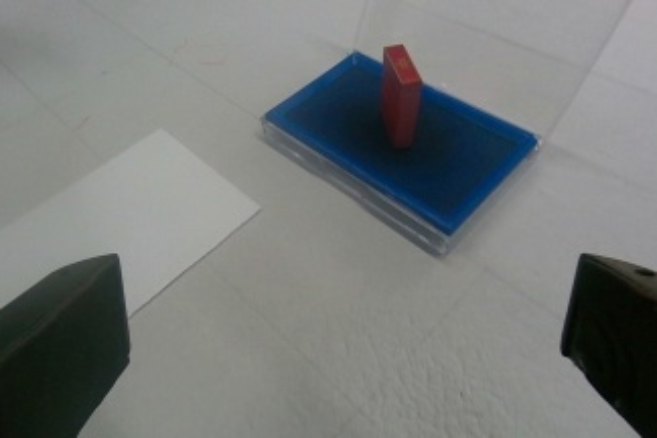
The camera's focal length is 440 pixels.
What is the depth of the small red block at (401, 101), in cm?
22.0
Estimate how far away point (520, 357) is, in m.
0.188
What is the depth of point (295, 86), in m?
0.306
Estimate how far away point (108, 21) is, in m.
0.380
